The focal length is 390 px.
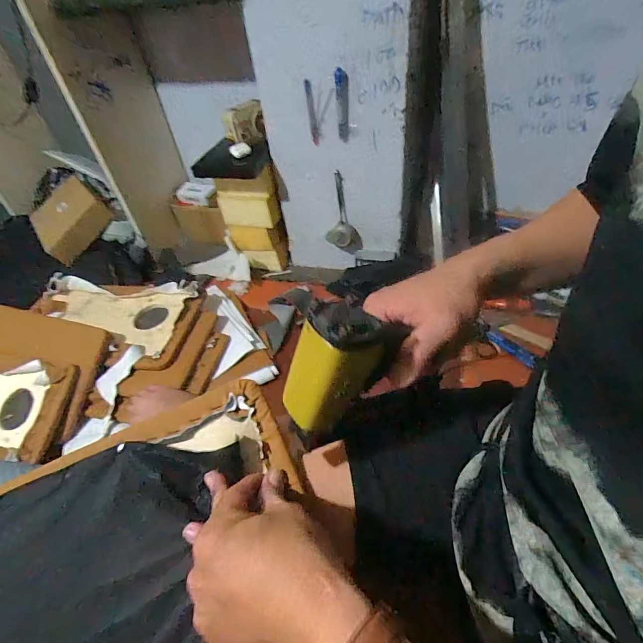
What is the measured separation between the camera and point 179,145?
1.288 meters

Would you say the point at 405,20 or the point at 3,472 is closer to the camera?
the point at 3,472

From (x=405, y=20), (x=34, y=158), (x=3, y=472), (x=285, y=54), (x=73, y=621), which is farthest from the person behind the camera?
(x=34, y=158)

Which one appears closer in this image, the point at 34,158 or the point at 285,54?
the point at 285,54

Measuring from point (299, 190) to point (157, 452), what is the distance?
796mm

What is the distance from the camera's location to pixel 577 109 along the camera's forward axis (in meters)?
0.936

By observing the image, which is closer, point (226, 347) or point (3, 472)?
point (3, 472)

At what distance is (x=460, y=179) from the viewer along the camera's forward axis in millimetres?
1033

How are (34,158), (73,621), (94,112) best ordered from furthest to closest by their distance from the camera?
(34,158) > (94,112) > (73,621)

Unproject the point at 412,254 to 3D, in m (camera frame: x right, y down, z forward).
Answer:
(0.250, -0.184, 1.074)

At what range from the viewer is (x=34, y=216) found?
117.1 centimetres

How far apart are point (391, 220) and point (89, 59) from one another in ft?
2.707

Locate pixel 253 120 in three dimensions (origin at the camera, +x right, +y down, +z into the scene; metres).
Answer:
(-0.162, -0.476, 0.926)

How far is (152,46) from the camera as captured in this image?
3.177 feet

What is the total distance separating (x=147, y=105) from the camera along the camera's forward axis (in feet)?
3.684

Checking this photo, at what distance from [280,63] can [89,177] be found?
2.694 feet

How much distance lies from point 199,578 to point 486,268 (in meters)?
0.304

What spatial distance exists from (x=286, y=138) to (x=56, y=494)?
0.830 m

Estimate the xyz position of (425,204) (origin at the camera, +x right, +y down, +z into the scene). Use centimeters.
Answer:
(27.3, -30.8, 102.9)

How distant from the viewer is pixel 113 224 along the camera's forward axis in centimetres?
117.1

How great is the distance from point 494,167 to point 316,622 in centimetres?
111.6

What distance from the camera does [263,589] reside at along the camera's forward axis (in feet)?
0.748

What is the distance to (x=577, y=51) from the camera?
865mm
